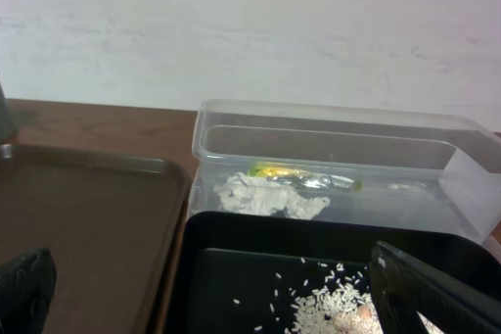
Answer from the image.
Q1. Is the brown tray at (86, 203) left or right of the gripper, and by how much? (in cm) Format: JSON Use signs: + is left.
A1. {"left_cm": 13.9}

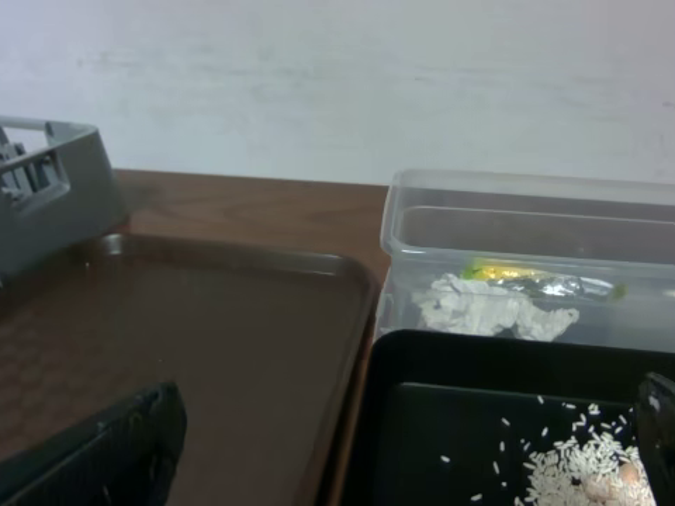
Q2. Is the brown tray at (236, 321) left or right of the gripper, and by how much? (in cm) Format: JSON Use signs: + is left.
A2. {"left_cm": 13.2}

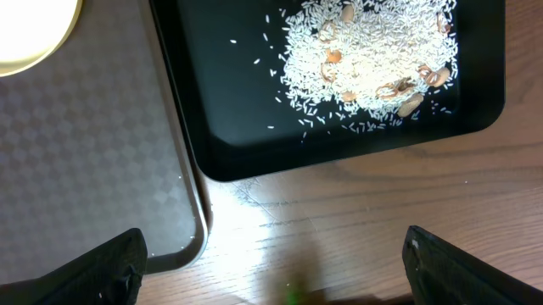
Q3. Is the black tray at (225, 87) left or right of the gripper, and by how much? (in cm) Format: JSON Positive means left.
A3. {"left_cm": 4.3}

